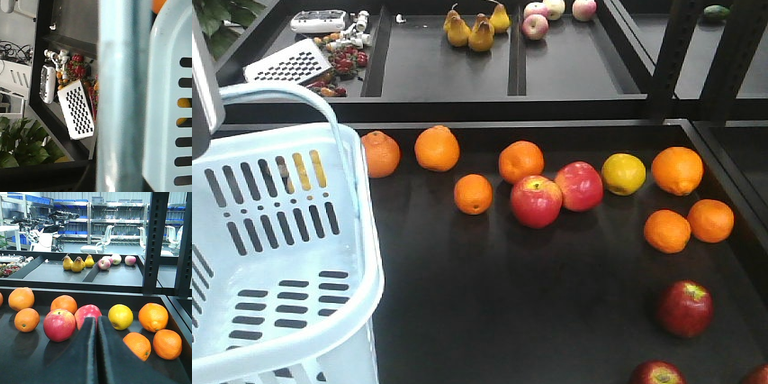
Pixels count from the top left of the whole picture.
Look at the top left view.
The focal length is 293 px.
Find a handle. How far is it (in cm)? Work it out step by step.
Pixel: (118, 68)
Edge pixels: (98, 121), (144, 122)
Span in pixels = √((144 − 98)² + (122 − 121)²) = 46 px
Real span ≈ 1.2 cm
Depth = focal length × real span / span in pixels = 293 × 1.2 / 46 = 7.6 cm
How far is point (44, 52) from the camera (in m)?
1.43
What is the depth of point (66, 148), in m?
1.15
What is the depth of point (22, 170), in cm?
79.2
